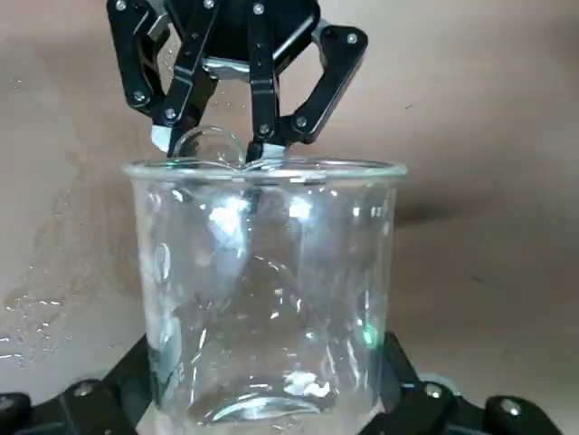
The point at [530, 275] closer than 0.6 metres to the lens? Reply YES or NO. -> YES
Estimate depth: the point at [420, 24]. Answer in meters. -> Around 0.398 metres
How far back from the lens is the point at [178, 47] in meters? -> Around 0.351 metres
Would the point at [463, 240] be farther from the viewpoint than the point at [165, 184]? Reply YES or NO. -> YES
